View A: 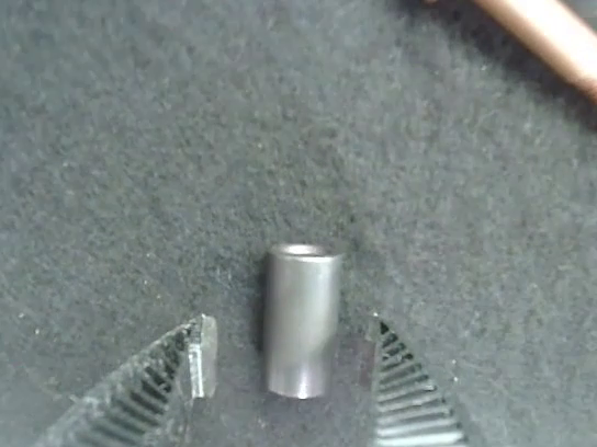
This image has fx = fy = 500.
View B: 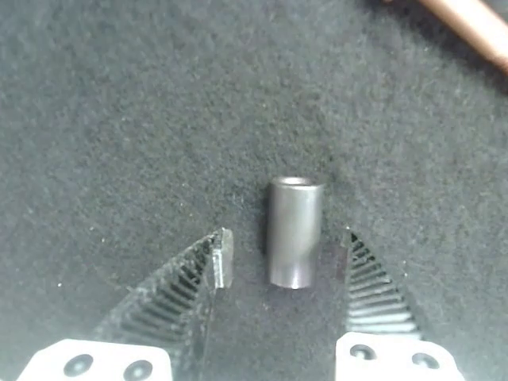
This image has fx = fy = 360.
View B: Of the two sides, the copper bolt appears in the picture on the right.
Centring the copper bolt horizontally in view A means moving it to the left.
